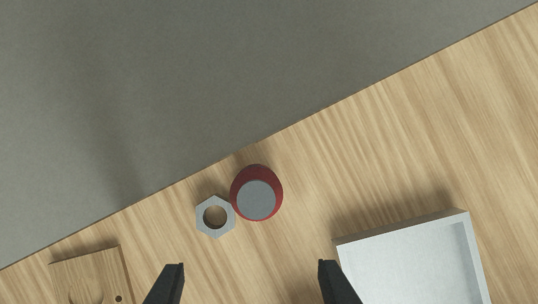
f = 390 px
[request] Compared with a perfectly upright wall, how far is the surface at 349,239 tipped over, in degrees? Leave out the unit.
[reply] 1
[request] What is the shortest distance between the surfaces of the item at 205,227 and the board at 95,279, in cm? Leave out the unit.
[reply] 8.4
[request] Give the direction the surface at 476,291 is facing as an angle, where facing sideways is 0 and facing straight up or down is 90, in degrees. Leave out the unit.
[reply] 0
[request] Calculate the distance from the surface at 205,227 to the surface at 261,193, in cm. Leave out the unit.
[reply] 11.6
